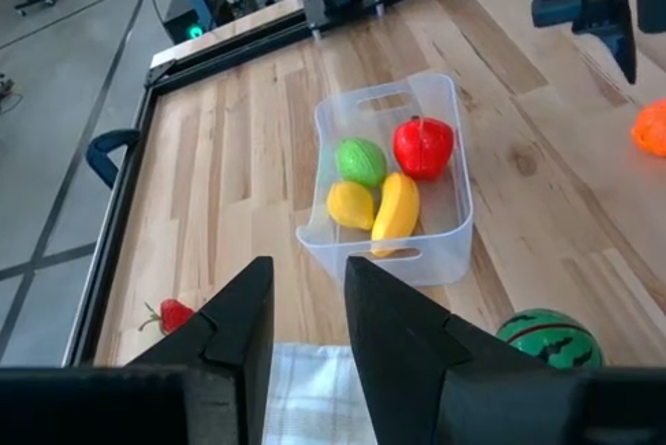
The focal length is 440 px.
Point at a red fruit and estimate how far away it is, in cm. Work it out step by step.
Location: (424, 147)
Edge pixels: (423, 118), (423, 180)
Apparent size = 180 - 118 = 62 px
Physical size ~ 5.6 cm
Depth = focal length * physical size / apparent size = 440 * 5.6 / 62 = 39.7 cm
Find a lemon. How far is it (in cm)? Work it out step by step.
Location: (352, 204)
Edge pixels: (326, 200), (375, 209)
Apparent size = sqrt((375 - 326)**2 + (209 - 200)**2) = 50 px
Physical size ~ 4.7 cm
Depth = focal length * physical size / apparent size = 440 * 4.7 / 50 = 41.4 cm
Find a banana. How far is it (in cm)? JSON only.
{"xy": [395, 210], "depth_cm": 39.3}
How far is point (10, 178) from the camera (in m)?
2.87
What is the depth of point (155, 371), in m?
0.04
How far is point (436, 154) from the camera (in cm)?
39.6
